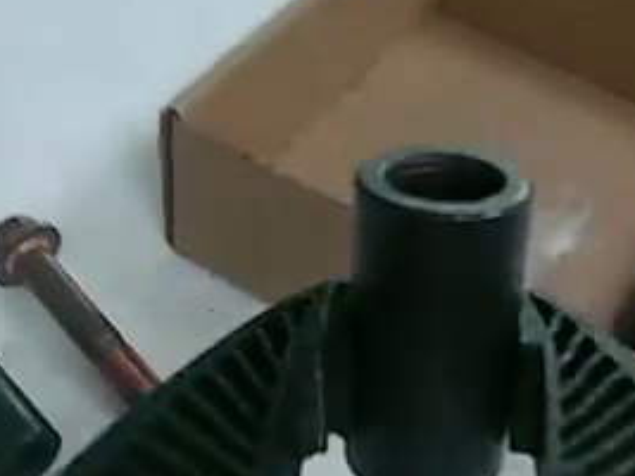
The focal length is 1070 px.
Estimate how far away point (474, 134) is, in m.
0.36
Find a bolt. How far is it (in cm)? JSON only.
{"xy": [74, 301], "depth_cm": 27.4}
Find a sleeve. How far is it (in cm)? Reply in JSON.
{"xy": [438, 301], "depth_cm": 11.9}
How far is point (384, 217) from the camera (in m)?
0.12
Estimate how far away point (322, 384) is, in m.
0.12
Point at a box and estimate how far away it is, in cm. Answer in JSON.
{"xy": [262, 186], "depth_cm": 27.3}
